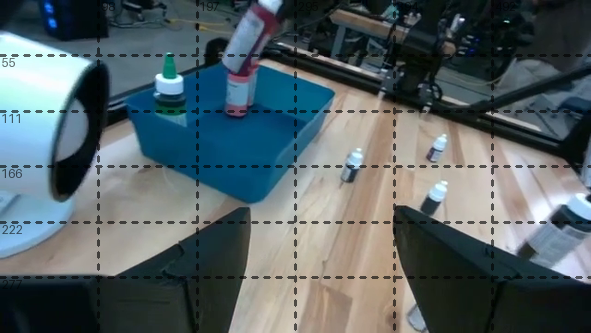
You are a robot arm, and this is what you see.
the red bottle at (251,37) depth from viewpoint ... 0.34m.
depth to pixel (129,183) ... 0.32m.
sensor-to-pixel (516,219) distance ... 0.42m.
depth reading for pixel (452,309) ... 0.07m.
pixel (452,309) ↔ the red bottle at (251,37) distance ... 0.34m.
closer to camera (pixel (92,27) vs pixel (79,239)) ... Pixel (79,239).
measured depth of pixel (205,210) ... 0.31m.
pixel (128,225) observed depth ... 0.28m.
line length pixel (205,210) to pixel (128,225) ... 0.07m.
